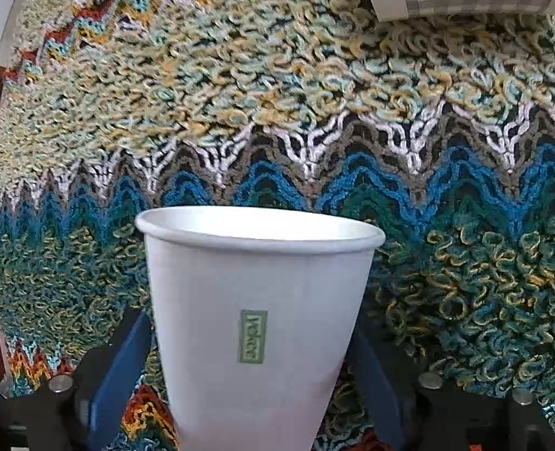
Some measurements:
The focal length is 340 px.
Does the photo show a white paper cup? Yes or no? yes
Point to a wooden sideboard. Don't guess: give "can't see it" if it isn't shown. can't see it
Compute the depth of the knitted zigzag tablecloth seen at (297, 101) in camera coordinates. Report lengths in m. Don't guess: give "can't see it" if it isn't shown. 0.136m
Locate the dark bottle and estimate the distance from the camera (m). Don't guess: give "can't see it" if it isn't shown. can't see it
